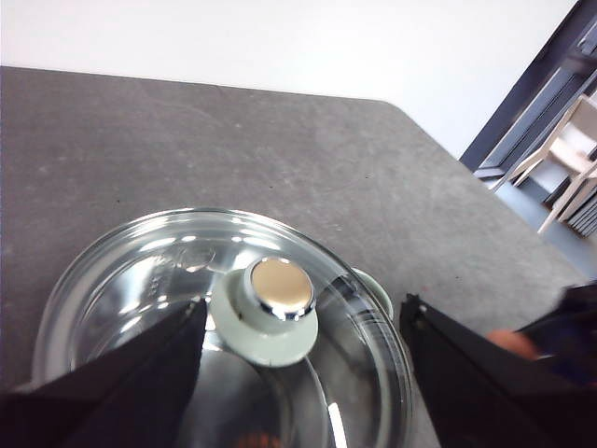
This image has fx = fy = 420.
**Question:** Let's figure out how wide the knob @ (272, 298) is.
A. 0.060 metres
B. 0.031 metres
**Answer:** A

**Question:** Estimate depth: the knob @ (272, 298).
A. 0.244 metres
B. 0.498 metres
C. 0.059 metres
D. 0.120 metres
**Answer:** A

